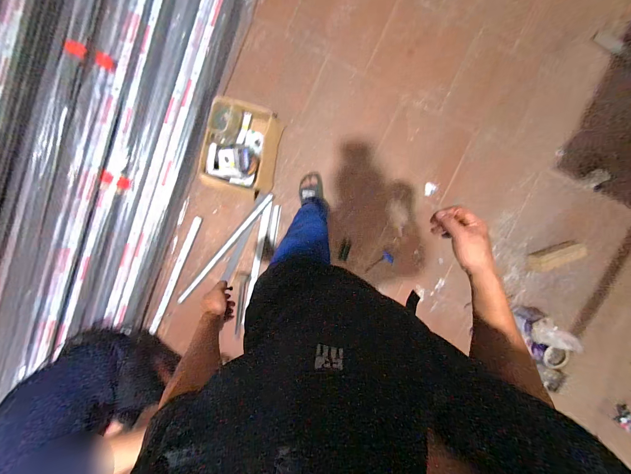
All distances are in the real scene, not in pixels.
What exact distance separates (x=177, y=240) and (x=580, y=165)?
2163 millimetres

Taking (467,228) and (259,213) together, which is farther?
(259,213)

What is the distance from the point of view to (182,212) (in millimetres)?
1308

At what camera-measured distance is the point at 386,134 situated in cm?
138.7

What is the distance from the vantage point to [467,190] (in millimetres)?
1540

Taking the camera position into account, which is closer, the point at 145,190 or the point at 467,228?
the point at 467,228

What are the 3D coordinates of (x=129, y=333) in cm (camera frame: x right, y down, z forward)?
(-87.1, 44.9, 128.9)

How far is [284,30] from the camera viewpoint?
125.0 cm

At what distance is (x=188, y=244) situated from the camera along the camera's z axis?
4.411 ft

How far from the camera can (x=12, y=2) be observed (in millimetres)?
1086

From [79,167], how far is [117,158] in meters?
0.148

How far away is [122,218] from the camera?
1.302 metres

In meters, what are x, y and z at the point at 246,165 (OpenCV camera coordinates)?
(-0.284, -0.292, 1.132)

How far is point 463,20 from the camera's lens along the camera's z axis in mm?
1247

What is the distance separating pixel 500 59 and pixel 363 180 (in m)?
0.807

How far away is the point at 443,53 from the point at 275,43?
77.7 cm

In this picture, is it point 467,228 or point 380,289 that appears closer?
point 467,228

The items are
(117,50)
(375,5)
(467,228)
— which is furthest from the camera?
(375,5)

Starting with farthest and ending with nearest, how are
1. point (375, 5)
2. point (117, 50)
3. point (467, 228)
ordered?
point (375, 5), point (117, 50), point (467, 228)

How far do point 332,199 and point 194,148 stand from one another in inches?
27.31

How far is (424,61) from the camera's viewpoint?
4.218 feet

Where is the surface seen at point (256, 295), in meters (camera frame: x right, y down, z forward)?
(-0.127, 0.126, 0.592)

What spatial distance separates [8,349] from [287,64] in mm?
1757
